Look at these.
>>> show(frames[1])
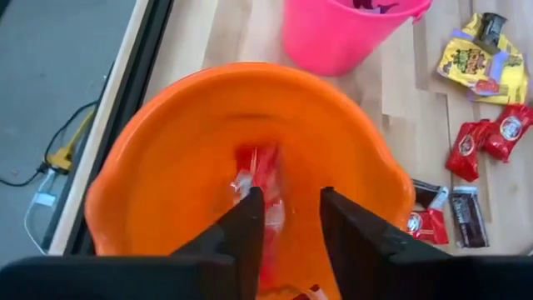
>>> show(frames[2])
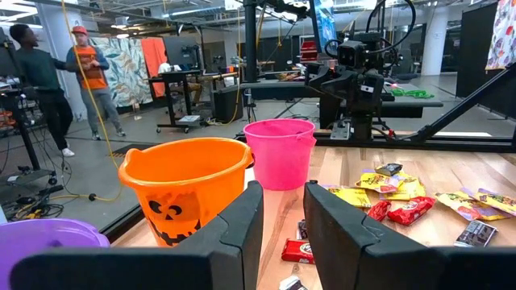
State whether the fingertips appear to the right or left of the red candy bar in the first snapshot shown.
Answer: left
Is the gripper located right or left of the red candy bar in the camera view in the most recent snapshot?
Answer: left
